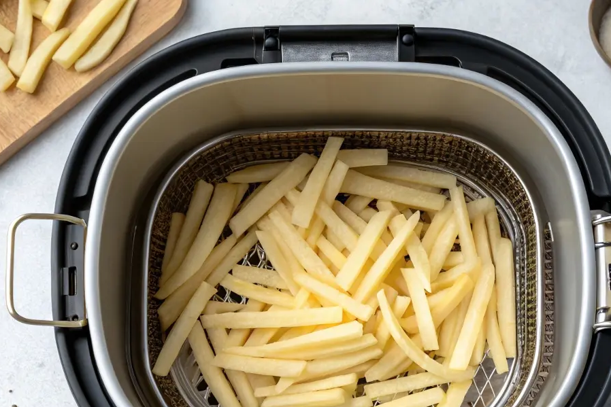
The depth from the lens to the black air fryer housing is 48 centimetres.
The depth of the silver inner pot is 52 centimetres.
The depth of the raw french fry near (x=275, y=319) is 51 centimetres.
